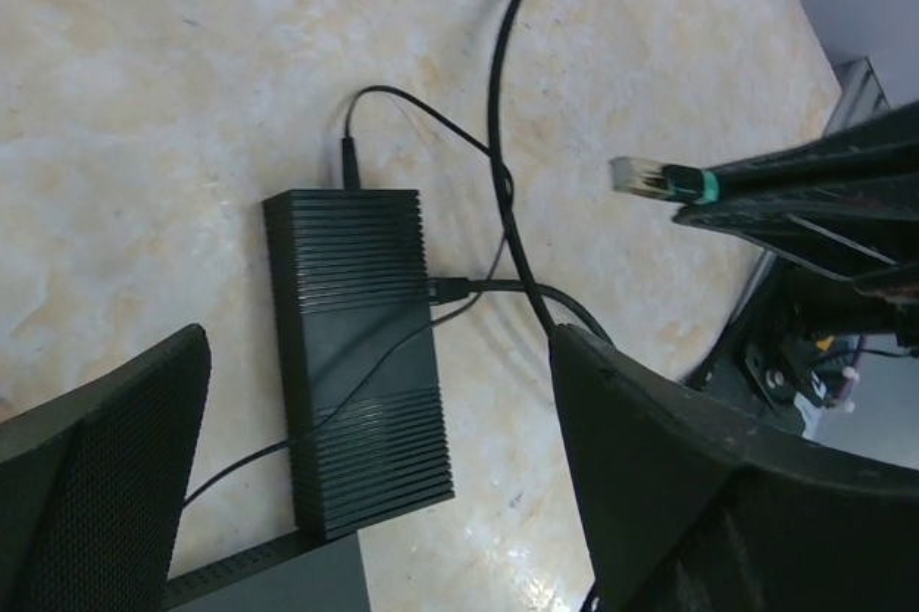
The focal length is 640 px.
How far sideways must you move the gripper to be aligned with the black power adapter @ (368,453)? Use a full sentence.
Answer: The TCP must translate sideways to align with the black power adapter @ (368,453), by 5 mm to the left.
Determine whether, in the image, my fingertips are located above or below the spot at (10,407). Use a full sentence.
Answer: The fingertips appear above the spot at (10,407) in the image.
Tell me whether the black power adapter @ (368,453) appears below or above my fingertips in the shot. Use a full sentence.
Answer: In the shot, the black power adapter @ (368,453) is below the fingertips.
